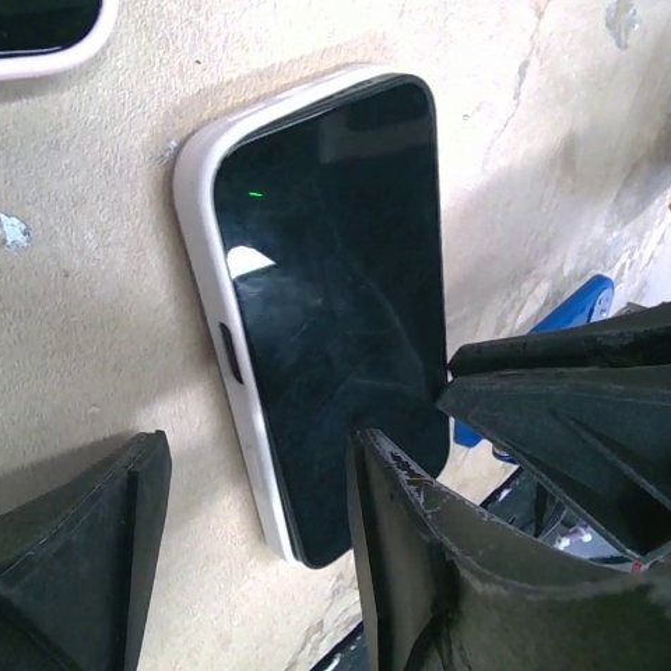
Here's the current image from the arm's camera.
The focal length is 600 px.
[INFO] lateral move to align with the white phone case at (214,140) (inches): left 0.3
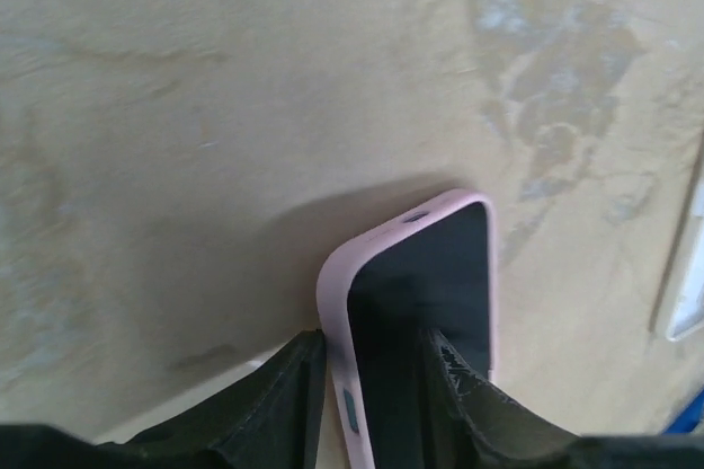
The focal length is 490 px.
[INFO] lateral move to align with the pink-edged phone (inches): right 0.4
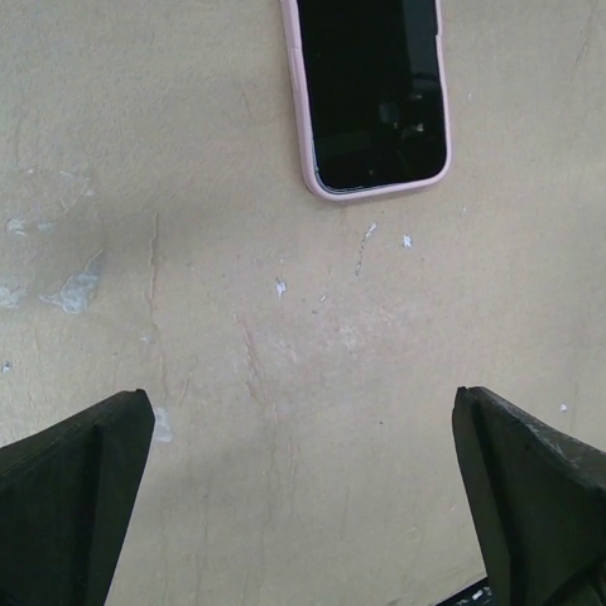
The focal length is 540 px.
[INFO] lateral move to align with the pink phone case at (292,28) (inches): left 0.4
